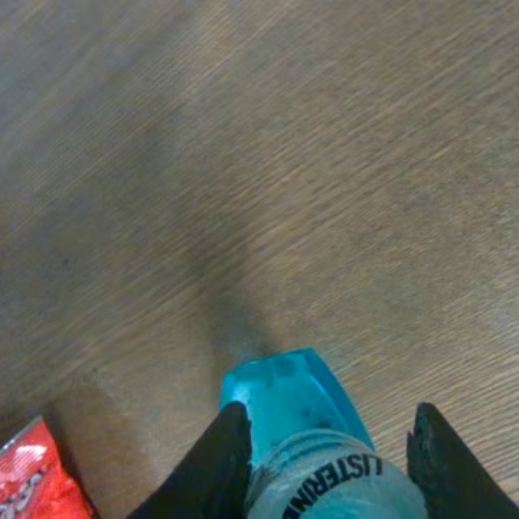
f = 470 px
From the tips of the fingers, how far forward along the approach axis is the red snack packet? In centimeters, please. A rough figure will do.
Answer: ~11cm.
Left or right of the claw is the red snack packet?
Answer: Left.
